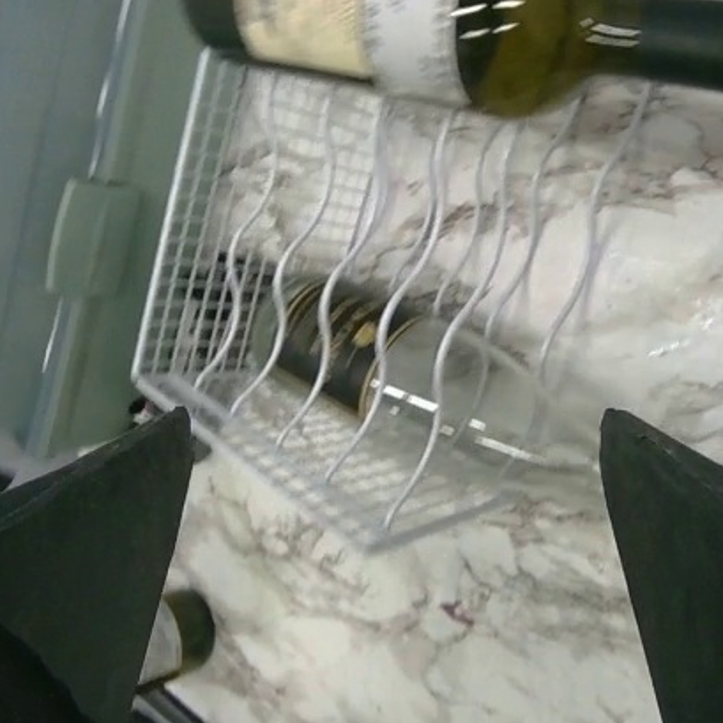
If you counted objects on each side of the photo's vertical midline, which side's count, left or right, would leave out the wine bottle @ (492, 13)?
left
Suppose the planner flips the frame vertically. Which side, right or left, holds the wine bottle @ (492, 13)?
right
